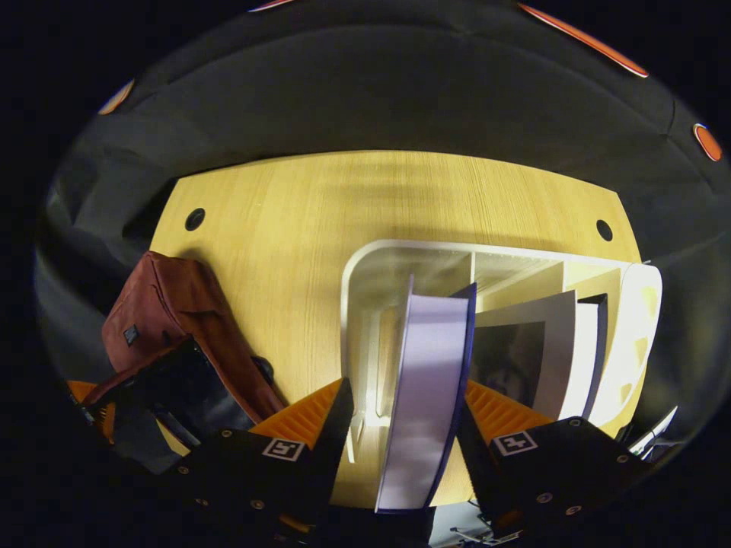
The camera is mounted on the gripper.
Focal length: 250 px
Could you check which is nearer to the camera, pixel (492, 261) or pixel (447, 447)? Tell me briefly.
The closer one is pixel (447, 447).
What's the as-the-crow-flies distance from pixel (492, 261) to pixel (396, 100) (mm)? Tell me briefly.
Roughly 248 millimetres.
Between pixel (364, 212) and pixel (314, 114), what's the distance (mm)? Tell me briefly.
Best guess: 191 millimetres.
